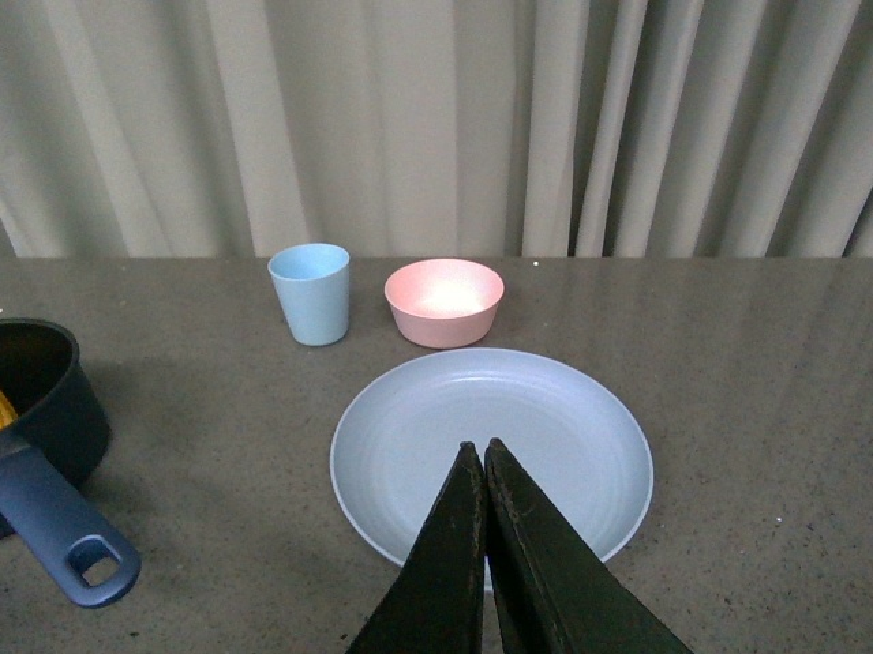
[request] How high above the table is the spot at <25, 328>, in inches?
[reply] approximately 3.0 inches
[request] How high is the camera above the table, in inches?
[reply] approximately 12.1 inches
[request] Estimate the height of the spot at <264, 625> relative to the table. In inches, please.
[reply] approximately 0.0 inches
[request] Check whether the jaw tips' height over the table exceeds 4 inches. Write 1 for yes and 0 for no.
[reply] 1
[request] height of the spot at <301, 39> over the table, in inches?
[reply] approximately 10.1 inches
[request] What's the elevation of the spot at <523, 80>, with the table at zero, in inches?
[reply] approximately 8.3 inches
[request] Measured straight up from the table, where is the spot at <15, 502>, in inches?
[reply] approximately 3.4 inches
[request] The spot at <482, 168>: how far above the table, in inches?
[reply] approximately 4.5 inches
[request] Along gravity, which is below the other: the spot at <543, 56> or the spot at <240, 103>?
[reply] the spot at <240, 103>
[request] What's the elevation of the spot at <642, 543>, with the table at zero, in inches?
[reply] approximately 0.0 inches
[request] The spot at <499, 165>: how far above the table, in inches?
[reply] approximately 4.5 inches
